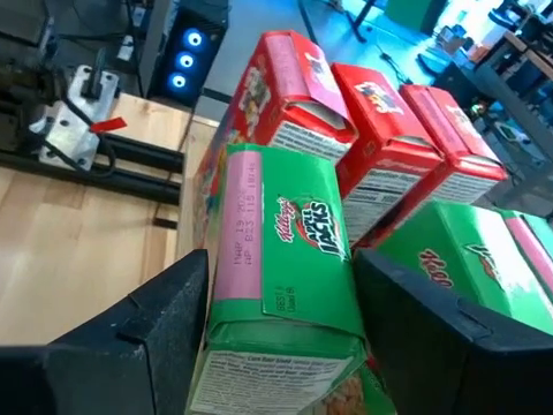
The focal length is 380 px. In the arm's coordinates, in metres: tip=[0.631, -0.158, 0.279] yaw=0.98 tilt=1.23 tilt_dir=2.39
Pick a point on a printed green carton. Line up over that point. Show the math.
Printed green carton: pixel (283, 352)
Spot straight below the gripper: (289, 267)
Error right in the picture ≈ -0.004 m
Error up in the picture ≈ -0.027 m
Picture right, in the arm's axes = (cos(yaw), sin(yaw)) = (cos(0.98), sin(0.98)) = (0.557, 0.830)
Picture up, in the arm's axes = (-sin(yaw), cos(yaw)) = (-0.830, 0.557)
Move = error right × picture right + error up × picture up = -0.004 × (0.557, 0.830) + (-0.027) × (-0.830, 0.557) = (0.020, -0.018) m
New position = tip + move = (0.631, -0.158) + (0.020, -0.018) = (0.651, -0.176) m
Distance to move = √(0.020² + (-0.018)²) = 0.027 m
Lined up to begin with (within 0.02 m)? 0.027 ≥ 0.02, so no
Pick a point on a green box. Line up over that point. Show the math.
Green box: pixel (453, 242)
Spot straight below the gripper: (289, 267)
Error right in the picture ≈ 0.072 m
Error up in the picture ≈ 0.031 m
Picture right, in the arm's axes = (cos(yaw), sin(yaw)) = (cos(0.98), sin(0.98)) = (0.557, 0.830)
Picture up, in the arm's axes = (-sin(yaw), cos(yaw)) = (-0.830, 0.557)
Move = error right × picture right + error up × picture up = 0.072 × (0.557, 0.830) + 0.031 × (-0.830, 0.557) = (0.014, 0.077) m
New position = tip + move = (0.631, -0.158) + (0.014, 0.077) = (0.645, -0.081) m
Distance to move = √(0.014² + 0.077²) = 0.078 m
Lined up to begin with (within 0.02 m)? 0.078 ≥ 0.02, so no
